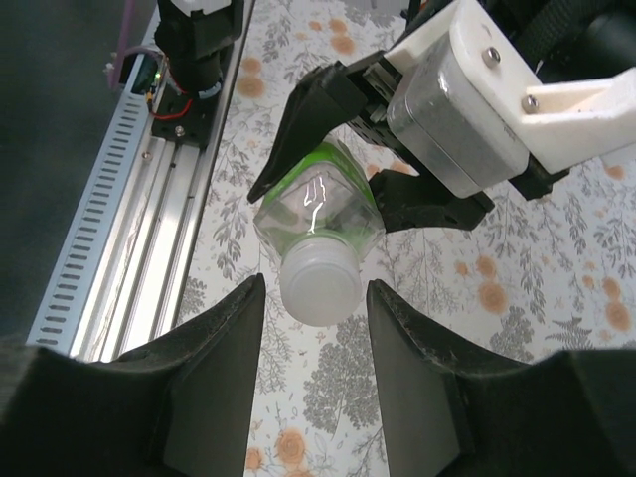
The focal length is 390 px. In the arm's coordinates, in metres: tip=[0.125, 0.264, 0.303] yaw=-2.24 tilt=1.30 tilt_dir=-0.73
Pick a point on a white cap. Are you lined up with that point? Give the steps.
White cap: at (320, 284)
Going straight down, the gripper lands at: (315, 287)
Offset right in the picture ≈ 0.001 m
Offset up in the picture ≈ 0.001 m
Picture right, in the arm's axes = (cos(yaw), sin(yaw)) = (cos(-2.24), sin(-2.24)) = (-0.620, -0.784)
Picture up, in the arm's axes = (-sin(yaw), cos(yaw)) = (0.784, -0.620)
Move = offset right × picture right + offset up × picture up = 0.001 × (-0.620, -0.784) + 0.001 × (0.784, -0.620) = (0.000, -0.001) m
Goal = tip + move = (0.125, 0.264) + (0.000, -0.001) = (0.125, 0.263) m
Distance to move = √(0.000² + (-0.001)²) = 0.001 m
Lined up (within 0.02 m)? 0.001 < 0.02, so yes
